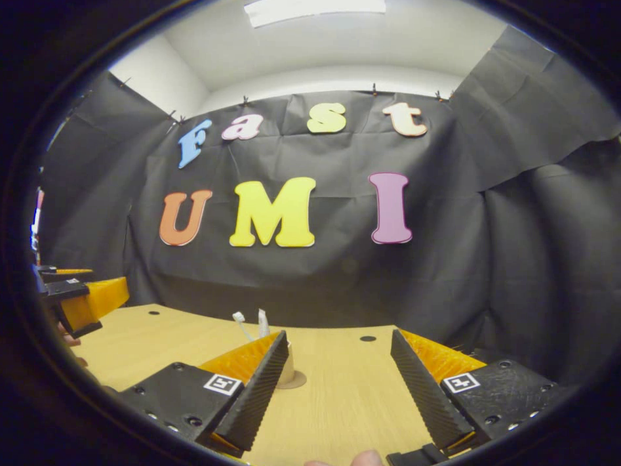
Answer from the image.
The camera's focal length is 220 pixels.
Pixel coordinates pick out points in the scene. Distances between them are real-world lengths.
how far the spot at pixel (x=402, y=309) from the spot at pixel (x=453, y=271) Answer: Just about 25.2 centimeters.
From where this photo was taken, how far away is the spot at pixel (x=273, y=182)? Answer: The camera is 89.6 centimeters from the spot at pixel (x=273, y=182).
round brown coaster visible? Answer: yep
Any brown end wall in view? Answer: nope
